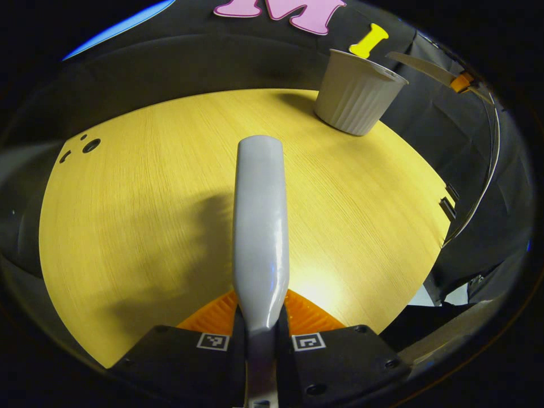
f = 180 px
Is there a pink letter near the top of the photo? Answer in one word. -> Yes
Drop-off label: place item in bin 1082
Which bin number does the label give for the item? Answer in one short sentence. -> The label says the item goes in bin 1082.
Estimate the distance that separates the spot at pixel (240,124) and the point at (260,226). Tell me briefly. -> 32.9 cm
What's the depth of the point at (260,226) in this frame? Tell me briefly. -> About 10.5 cm from the camera.
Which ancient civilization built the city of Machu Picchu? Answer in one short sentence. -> Machu Picchu was built by the Inca.
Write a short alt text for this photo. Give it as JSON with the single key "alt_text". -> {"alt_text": "Wide-angle view from a gripper holding a long grey object above a light wooden tabletop, with a container near the far edge and dark fabric around it."}
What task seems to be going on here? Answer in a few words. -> Moving a held object over a table
